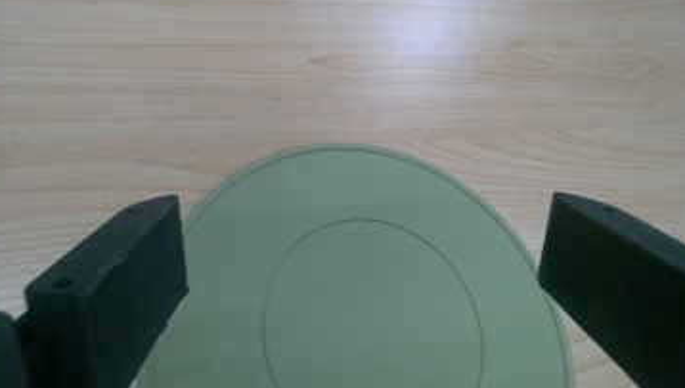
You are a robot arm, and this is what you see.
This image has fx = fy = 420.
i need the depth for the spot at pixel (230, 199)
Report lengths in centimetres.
16.3 cm
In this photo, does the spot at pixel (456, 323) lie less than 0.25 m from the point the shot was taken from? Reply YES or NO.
YES
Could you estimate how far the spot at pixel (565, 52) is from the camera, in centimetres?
27.6 cm
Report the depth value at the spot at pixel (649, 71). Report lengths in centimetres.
29.1 cm
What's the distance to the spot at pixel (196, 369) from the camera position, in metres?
0.129 m
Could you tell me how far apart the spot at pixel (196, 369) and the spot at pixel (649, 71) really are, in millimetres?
332 mm
